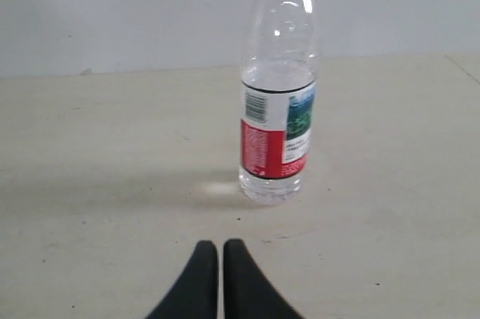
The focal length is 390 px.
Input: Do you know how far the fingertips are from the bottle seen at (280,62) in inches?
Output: around 8.8 in
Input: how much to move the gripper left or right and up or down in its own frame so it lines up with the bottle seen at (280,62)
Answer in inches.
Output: right: 1.9 in, up: 1.4 in
